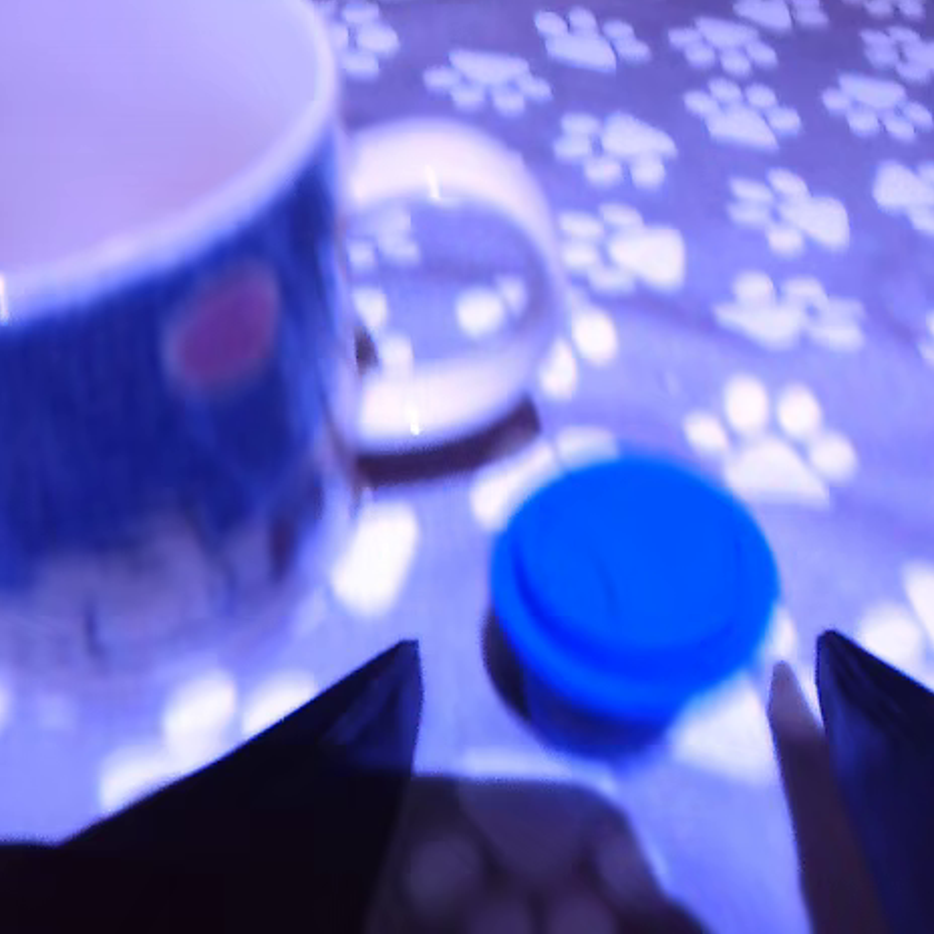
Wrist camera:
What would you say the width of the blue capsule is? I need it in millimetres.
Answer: 35 millimeters
